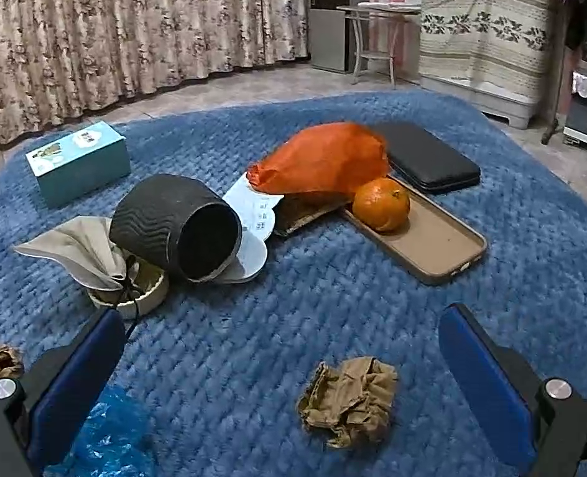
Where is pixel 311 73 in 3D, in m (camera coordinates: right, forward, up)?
(0.142, 2.734, 1.252)

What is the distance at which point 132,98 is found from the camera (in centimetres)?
235.8

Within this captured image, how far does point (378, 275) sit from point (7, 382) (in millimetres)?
244

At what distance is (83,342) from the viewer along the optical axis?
0.275 ft

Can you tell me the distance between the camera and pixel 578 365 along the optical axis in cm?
19.2

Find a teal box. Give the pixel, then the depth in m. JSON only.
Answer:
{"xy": [78, 160], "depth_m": 0.348}

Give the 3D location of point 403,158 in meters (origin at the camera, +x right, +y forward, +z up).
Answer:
(0.116, 0.386, 0.083)

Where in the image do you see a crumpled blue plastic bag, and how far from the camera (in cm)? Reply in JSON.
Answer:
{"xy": [115, 452], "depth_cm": 14.1}

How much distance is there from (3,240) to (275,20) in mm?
2902

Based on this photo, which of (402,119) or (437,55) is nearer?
(402,119)

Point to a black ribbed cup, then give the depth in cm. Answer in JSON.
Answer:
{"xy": [180, 228], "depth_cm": 22.1}

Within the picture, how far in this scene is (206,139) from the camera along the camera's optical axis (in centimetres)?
45.9

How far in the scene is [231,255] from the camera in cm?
26.5

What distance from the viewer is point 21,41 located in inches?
61.25

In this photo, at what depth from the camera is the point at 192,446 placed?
0.17m

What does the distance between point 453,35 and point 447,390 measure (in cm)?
219.9

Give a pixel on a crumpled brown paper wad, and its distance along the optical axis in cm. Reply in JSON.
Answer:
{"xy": [348, 401], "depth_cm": 16.6}

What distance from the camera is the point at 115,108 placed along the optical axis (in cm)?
221.9

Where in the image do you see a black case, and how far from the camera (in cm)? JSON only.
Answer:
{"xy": [431, 163], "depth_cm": 37.5}

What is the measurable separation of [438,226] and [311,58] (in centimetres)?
301.5

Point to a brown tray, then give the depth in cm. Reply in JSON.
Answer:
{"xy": [435, 237], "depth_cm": 30.1}

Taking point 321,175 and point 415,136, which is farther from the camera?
point 415,136
